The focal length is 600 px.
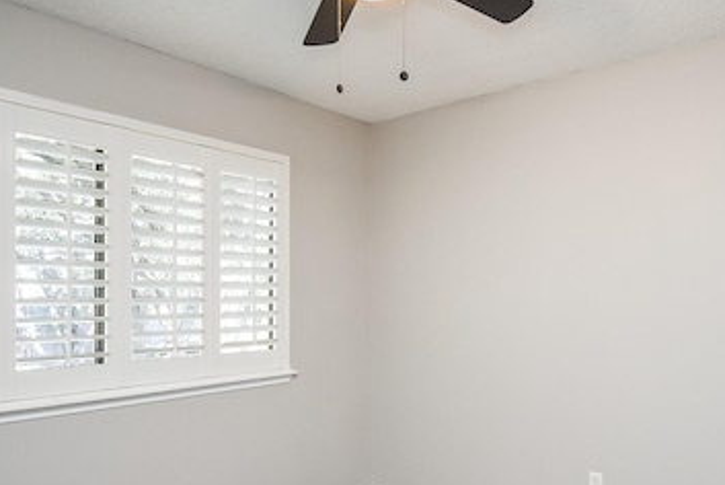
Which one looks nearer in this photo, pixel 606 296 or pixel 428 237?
pixel 606 296

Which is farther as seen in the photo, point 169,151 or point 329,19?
point 169,151

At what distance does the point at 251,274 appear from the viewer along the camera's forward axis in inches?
135

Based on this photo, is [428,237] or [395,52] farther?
[428,237]

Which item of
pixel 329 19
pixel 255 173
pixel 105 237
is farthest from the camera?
pixel 255 173

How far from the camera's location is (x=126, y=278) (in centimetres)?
293

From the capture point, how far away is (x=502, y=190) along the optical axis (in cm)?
343

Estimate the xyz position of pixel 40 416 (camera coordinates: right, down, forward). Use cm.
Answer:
(-131, 73, 262)

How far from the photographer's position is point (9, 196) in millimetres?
2618

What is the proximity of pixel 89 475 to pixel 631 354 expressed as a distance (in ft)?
8.44

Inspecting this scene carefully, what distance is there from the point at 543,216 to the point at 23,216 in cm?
241

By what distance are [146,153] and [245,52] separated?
67 centimetres

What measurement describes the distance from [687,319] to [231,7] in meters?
2.42

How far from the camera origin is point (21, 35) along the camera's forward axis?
274cm

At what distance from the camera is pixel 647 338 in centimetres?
276

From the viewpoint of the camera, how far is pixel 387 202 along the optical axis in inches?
159

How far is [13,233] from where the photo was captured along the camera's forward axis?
8.56ft

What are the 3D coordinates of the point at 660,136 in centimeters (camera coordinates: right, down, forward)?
(144, -50, 280)

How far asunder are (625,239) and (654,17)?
100 cm

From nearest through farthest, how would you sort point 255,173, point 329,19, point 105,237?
1. point 329,19
2. point 105,237
3. point 255,173

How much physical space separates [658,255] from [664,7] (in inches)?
42.7

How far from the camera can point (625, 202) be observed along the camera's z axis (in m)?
2.90

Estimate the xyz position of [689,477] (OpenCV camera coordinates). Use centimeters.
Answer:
(153, 110, 256)
